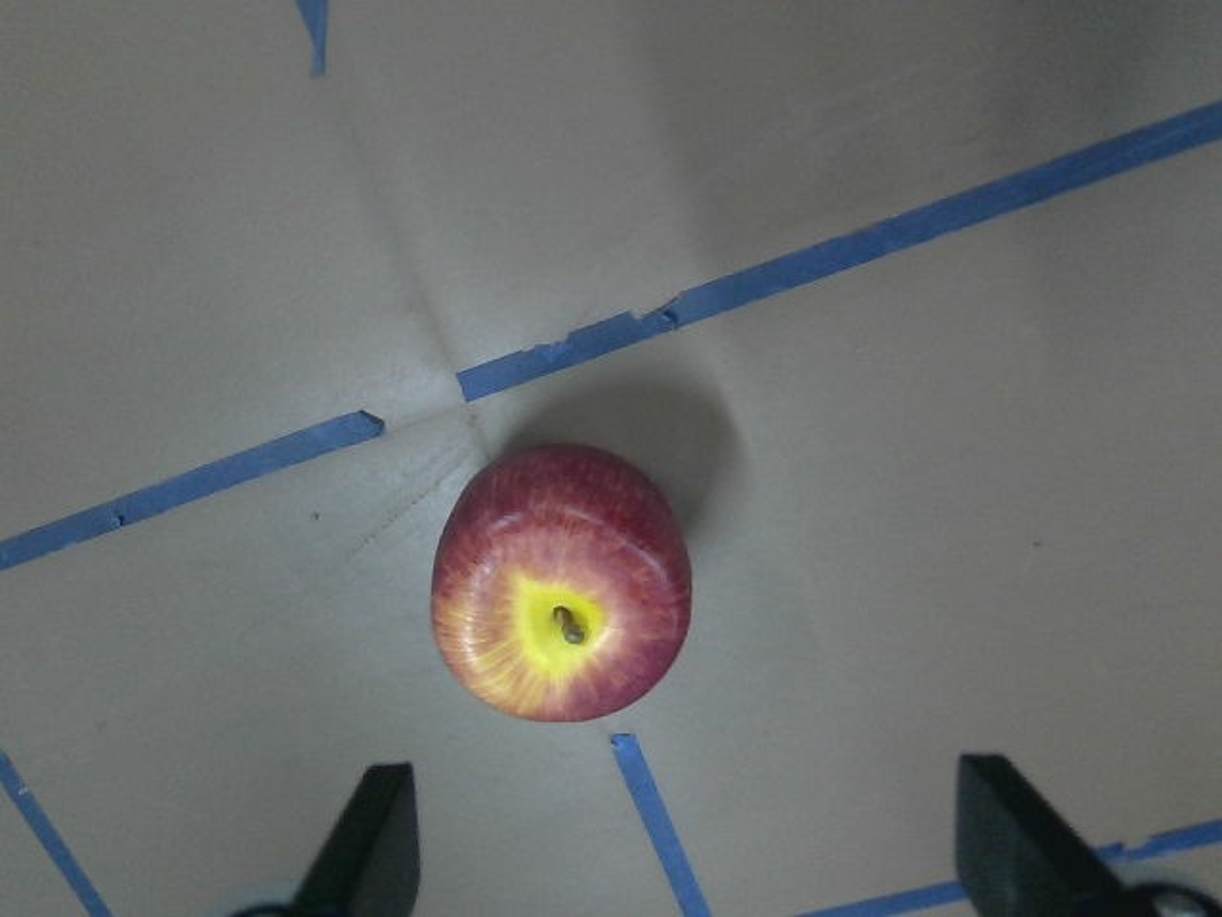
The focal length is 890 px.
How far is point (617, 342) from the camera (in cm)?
27.3
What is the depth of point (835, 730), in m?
0.310
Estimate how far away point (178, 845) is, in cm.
35.3
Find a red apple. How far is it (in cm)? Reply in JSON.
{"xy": [562, 572], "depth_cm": 23.1}
